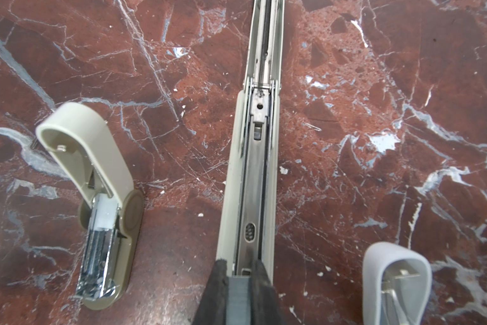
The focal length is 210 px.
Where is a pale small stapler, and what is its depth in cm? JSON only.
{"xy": [73, 134], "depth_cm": 8.7}
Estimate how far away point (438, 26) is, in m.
0.184
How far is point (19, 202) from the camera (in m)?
0.149
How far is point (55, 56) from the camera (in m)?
0.178
